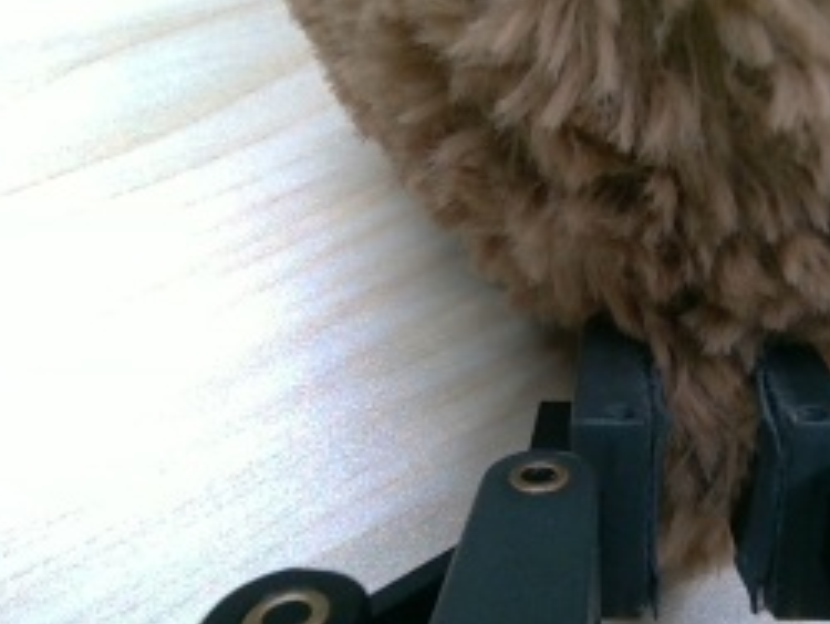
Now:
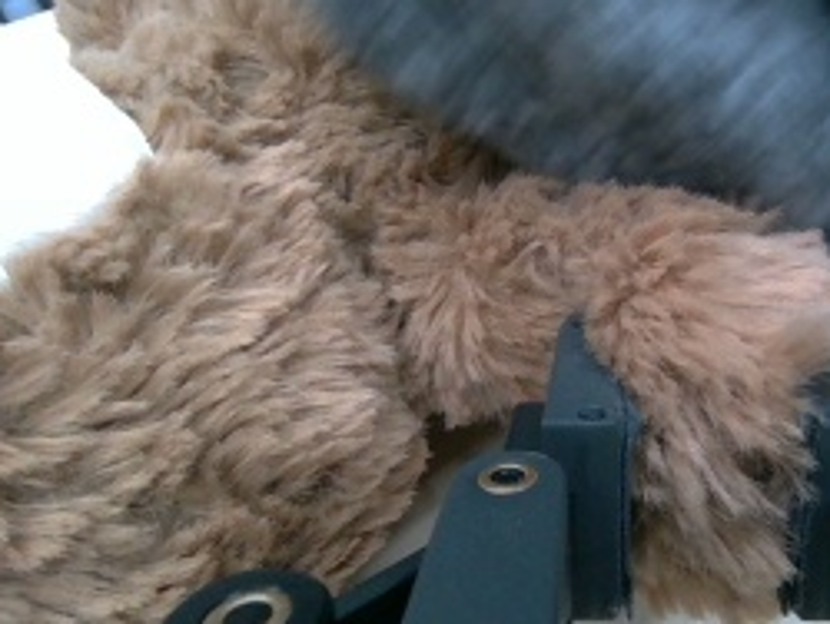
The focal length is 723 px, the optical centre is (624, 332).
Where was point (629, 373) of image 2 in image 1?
moved
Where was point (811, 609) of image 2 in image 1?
on the gripper
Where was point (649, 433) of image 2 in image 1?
moved
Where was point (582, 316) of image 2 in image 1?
moved
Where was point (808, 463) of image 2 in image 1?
moved
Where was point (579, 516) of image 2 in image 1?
on the gripper
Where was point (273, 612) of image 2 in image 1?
on the gripper
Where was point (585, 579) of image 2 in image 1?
on the gripper
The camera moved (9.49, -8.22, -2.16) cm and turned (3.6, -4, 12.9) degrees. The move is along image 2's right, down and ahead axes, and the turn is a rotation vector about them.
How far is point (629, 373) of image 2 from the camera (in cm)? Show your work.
Match in image 1: it moved, so can't triangulate
Depth by eye ≈ 8.2 cm
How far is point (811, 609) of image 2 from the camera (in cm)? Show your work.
Match in image 1: it moves with the camera, so can't triangulate
Depth by eye ≈ 7.9 cm
